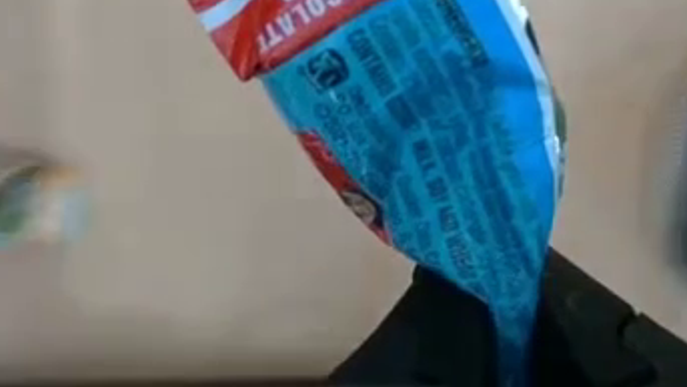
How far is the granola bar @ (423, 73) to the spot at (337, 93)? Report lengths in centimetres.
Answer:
~1.1 cm.
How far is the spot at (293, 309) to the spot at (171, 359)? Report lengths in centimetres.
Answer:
~6.6 cm.
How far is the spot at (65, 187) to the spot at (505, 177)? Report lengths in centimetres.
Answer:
~27.2 cm.
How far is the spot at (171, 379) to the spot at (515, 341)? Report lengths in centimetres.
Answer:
~30.0 cm.
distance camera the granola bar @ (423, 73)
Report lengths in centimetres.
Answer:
~8.1 cm.
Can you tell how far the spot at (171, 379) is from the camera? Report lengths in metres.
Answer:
~0.352 m.
